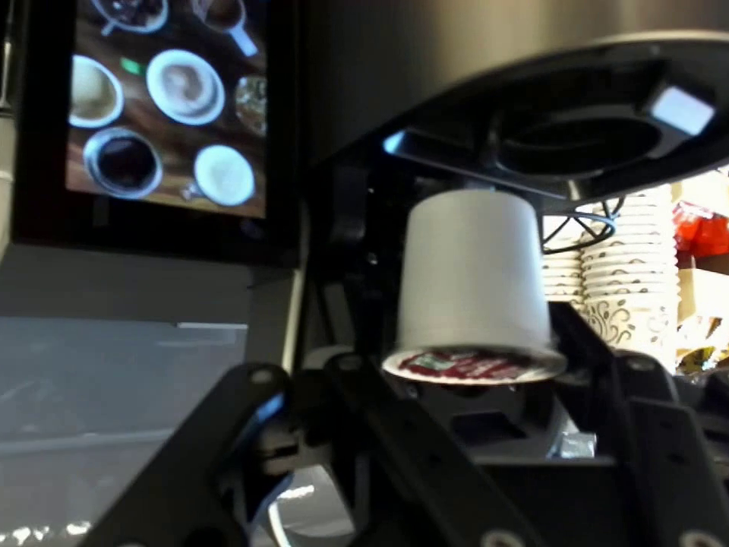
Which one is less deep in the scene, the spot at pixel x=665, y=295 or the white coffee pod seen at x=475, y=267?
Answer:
the white coffee pod seen at x=475, y=267
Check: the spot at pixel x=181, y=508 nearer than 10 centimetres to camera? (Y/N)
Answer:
Y
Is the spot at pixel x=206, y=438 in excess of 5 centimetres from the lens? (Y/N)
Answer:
Y
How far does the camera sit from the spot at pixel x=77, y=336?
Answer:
46 centimetres
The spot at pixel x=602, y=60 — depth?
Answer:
13 centimetres
